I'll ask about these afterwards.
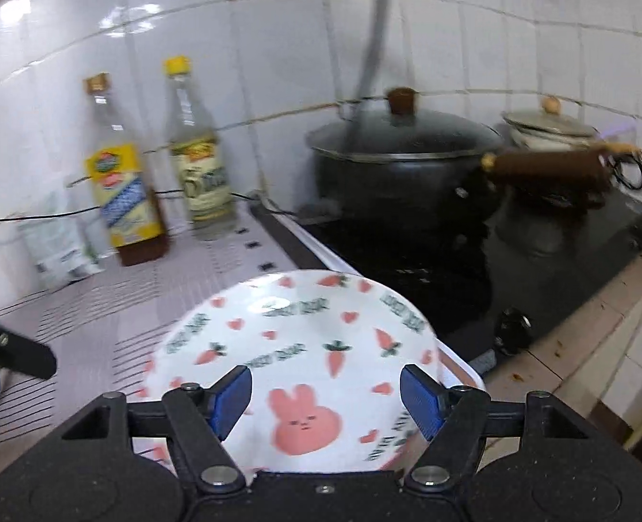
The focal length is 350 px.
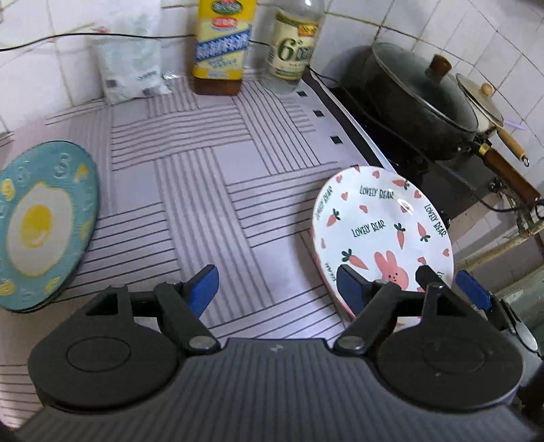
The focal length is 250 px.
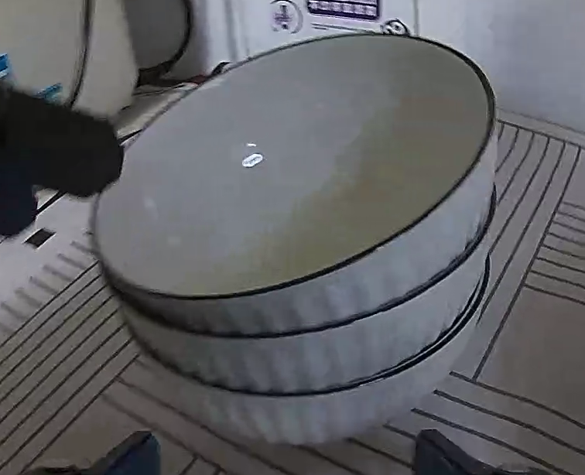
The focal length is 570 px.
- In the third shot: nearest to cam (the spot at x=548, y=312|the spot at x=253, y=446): the spot at x=253, y=446
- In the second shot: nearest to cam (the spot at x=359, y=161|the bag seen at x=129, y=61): the bag seen at x=129, y=61
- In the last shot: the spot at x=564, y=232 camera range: 0.266 m
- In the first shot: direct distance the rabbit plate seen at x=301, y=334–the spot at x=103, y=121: 0.370 m
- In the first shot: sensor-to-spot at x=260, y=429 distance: 0.205 m
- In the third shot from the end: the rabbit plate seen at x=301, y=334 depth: 0.279 m
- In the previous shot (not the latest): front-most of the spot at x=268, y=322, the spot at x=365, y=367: the spot at x=365, y=367
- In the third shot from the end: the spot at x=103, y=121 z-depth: 0.367 m
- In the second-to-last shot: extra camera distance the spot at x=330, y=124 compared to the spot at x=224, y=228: 0.124 m
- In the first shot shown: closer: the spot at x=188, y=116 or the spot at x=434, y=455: the spot at x=434, y=455
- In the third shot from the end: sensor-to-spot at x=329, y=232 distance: 0.458 m
